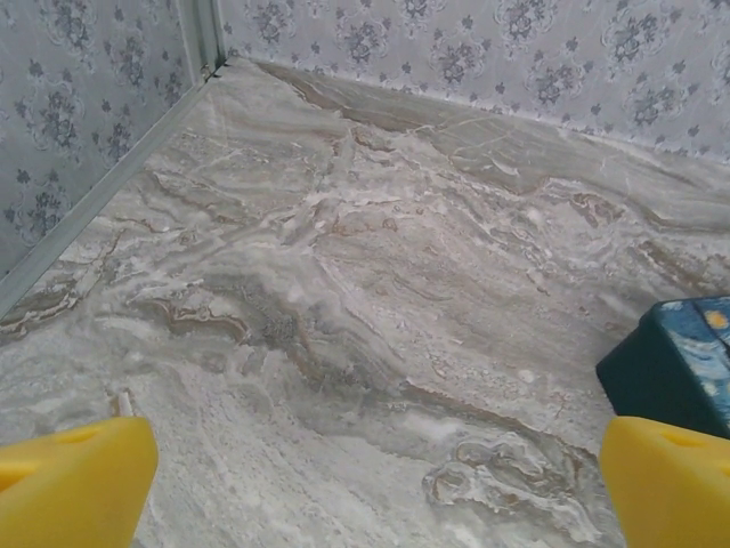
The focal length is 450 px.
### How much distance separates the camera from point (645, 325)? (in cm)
27.1 cm

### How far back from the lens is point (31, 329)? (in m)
0.298 m

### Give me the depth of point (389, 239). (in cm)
38.4 cm

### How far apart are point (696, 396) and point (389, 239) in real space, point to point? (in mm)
236 mm

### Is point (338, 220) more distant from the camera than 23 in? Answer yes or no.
no

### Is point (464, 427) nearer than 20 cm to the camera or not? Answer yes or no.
no

